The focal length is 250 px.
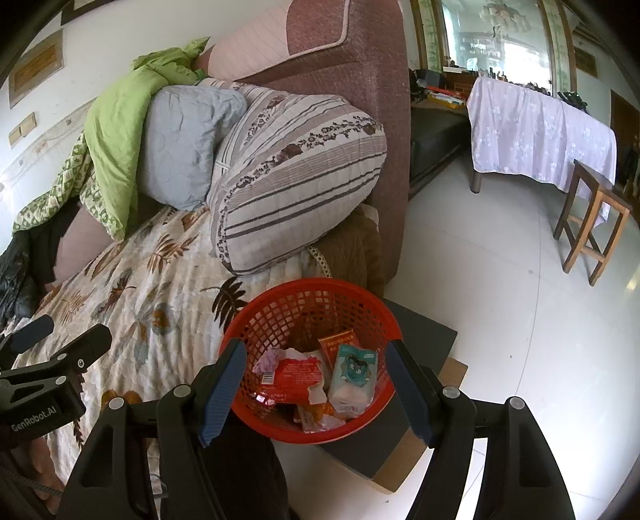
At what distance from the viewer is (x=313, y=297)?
1.116 ft

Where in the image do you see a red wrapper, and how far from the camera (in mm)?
(294,374), 297 mm

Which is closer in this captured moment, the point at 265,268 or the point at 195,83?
the point at 265,268

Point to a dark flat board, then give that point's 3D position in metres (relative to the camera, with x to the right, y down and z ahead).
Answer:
(420, 340), at (0.199, 0.123, 0.426)

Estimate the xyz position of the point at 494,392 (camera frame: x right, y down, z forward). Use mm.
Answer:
(514, 335, 510)

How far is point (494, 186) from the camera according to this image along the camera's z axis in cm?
128.9

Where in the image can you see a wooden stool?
[591, 223]

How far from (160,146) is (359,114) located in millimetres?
557

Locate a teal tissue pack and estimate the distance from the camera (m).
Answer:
[354, 374], 0.285 m

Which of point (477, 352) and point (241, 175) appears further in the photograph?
point (477, 352)

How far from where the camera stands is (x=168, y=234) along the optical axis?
1.669ft

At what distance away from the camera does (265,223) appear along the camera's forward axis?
1.019ft

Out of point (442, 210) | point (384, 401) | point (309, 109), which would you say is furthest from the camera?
point (442, 210)

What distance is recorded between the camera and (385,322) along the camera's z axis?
27.2 cm

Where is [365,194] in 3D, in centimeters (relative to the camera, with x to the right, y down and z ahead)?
(7.8, -12.9, 36.8)

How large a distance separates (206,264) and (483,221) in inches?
50.62

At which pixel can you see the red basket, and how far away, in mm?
[310,360], 302 mm

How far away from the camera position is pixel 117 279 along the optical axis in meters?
0.431

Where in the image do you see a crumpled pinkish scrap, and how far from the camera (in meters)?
[267,360], 0.307 meters

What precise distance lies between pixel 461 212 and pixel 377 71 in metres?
1.027

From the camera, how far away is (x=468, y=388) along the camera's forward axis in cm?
54.6

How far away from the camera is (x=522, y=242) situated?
89.8 cm

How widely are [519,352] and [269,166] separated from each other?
2.831 feet
